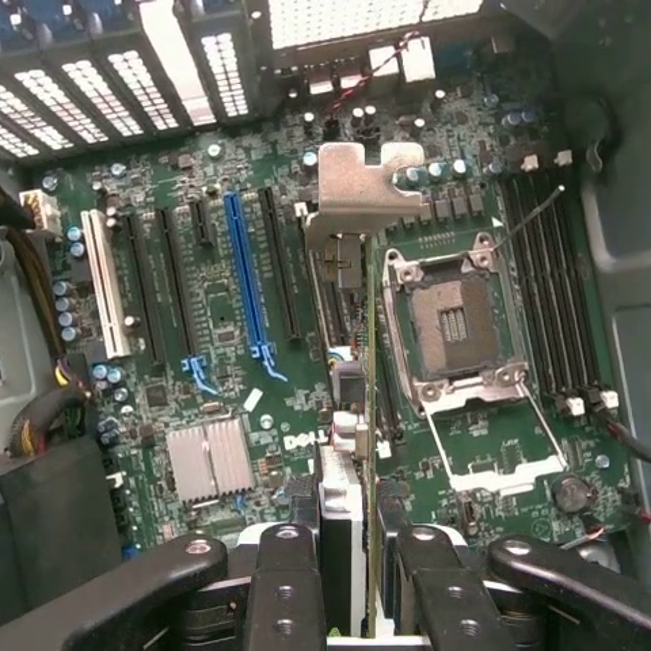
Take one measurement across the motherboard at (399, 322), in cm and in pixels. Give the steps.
Physical span ≈ 30.4 cm
Opposite edges: (93, 387), (594, 282)
Span in the image = √((594 − 93)² + (387 − 282)²) = 512 px
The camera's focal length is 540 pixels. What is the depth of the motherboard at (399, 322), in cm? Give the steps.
Depth = focal length × physical span / span in the image = 540 × 30.4 / 512 = 32.1 cm
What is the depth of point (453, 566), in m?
0.099
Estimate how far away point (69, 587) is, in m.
0.235
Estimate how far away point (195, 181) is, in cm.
31.9
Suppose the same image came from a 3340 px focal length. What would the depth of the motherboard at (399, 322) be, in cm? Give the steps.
Depth = focal length × physical span / span in the image = 3340 × 30.4 / 512 = 198.3 cm
